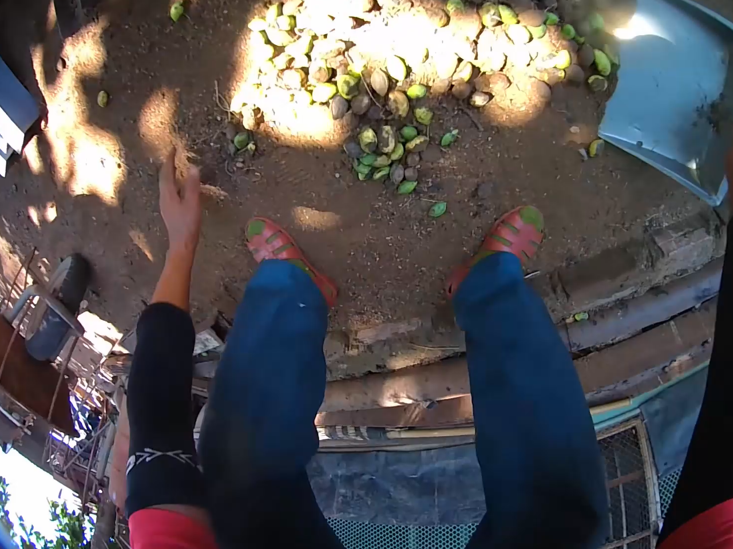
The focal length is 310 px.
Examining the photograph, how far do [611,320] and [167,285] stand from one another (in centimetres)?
82.5

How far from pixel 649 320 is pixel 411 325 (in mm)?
589

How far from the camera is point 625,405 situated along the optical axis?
712 mm

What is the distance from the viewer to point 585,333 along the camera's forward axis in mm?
529

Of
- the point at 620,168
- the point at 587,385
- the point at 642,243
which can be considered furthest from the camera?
the point at 587,385

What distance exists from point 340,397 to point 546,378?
1.882ft

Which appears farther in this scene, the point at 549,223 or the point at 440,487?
the point at 440,487

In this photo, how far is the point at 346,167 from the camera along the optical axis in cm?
44.6

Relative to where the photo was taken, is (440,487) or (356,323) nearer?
(356,323)

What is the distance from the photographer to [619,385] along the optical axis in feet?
1.867

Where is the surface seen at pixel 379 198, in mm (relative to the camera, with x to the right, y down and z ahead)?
(21, -126, 496)

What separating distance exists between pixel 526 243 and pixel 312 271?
40.2 centimetres

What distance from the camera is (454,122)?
37.3 cm

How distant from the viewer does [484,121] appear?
370 millimetres

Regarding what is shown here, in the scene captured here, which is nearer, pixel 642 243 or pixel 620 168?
pixel 620 168

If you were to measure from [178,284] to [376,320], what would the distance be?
1.470 ft

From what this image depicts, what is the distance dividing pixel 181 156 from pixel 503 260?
1.963 feet

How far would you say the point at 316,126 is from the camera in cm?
38.6

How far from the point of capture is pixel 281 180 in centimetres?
48.5

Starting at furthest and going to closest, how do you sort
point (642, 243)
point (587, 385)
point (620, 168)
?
point (587, 385), point (642, 243), point (620, 168)

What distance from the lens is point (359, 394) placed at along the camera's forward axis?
72.4cm

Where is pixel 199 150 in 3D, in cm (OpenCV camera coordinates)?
(-29.6, -21.4, 44.2)

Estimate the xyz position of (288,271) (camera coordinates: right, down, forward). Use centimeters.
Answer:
(-13.7, -0.5, 52.3)
